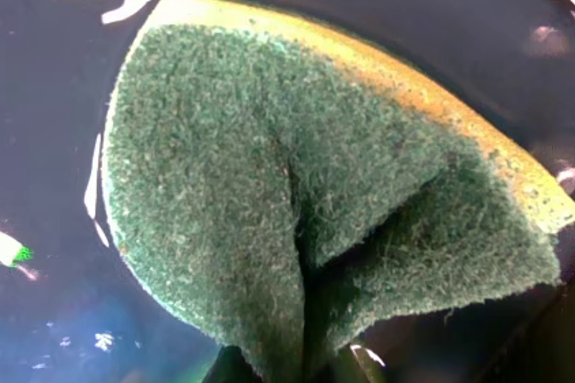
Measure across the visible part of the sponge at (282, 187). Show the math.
Physical size ≈ 6.5 cm
Edge pixels: (124, 64), (438, 309)
Size in pixels = √((438 - 124)² + (309 - 64)²) = 398 px
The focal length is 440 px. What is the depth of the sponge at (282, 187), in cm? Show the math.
Depth = focal length · physical size / size in pixels = 440 · 6.5 / 398 = 7.2 cm
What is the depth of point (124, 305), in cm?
9.1
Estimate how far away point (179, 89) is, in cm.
6.7
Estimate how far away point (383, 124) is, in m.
0.067
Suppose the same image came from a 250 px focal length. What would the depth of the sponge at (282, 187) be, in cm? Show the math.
Depth = focal length · physical size / size in pixels = 250 · 6.5 / 398 = 4.1 cm
